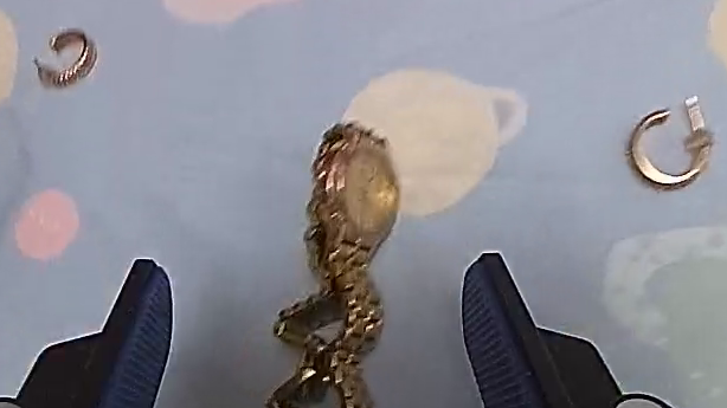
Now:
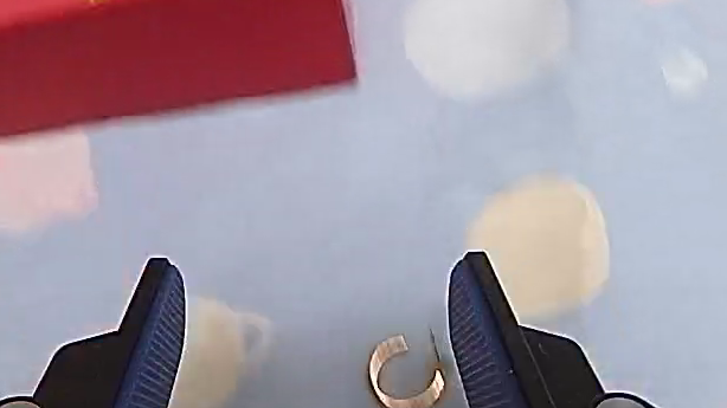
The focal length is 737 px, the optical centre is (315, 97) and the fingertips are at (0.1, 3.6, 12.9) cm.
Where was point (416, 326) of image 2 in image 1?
[676, 97]
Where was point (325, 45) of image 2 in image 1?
out of view
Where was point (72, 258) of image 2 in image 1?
[284, 44]
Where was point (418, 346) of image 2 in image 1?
[679, 114]
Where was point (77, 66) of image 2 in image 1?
out of view
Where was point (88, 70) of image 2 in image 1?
out of view
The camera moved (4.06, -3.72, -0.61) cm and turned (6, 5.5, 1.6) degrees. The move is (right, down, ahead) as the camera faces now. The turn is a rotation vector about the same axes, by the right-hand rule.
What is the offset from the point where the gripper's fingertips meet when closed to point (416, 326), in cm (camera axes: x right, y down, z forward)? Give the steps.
Same point in image 1: (676, 97)
Lens distortion: too large to triangulate
Depth ~ 16.1 cm
Right of the camera ~ 2.3 cm
Down from the camera ~ 5.2 cm
Offset = (right, down, depth) - fingertips = (2.3, 5.2, 16.1) - (0.1, 3.6, 12.9) = (2.2, 1.6, 3.2) cm
Between the fingers? no
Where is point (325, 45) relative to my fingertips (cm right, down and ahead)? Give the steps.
Same point in image 1: out of view, so can't triangulate
Depth ~ 18.8 cm
Right of the camera = (x - centre x) * depth / focal length = (325 - 315) * 18.8 / 737 = 0.3 cm
Down from the camera = (y - centre y) * depth / focal length = (45 - 97) * 18.8 / 737 = -1.3 cm
Offset = (right, down, depth) - fingertips = (0.3, -1.3, 18.8) - (0.1, 3.6, 12.9) = (0.2, -4.9, 5.9) cm
Between the fingers? no
